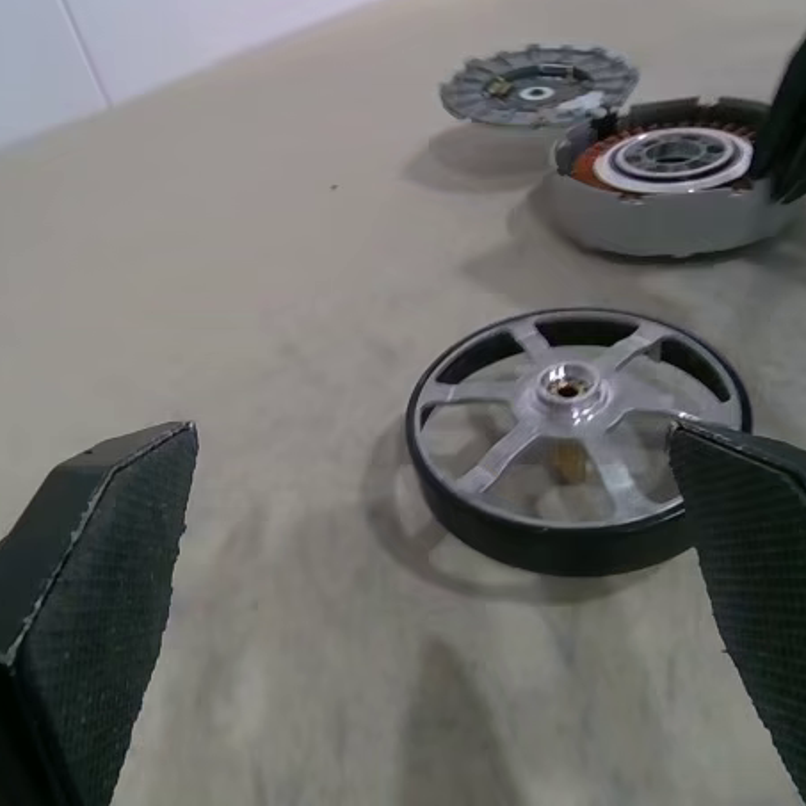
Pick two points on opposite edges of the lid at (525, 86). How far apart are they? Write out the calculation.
Real size ≈ 9.0 cm
Edge pixels: (442, 86), (634, 86)
Size in pixels = 634 − 442 = 192 px
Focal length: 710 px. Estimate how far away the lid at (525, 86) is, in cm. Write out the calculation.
Distance from the camera = focal length × real size / size in pixels = 710 × 9.0 / 192 = 33.3 cm
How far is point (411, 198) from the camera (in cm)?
34.8
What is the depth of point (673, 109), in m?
0.294
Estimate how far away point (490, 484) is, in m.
0.163
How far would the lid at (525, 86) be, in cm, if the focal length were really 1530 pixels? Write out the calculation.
Distance from the camera = focal length × real size / size in pixels = 1530 × 9.0 / 192 = 71.7 cm
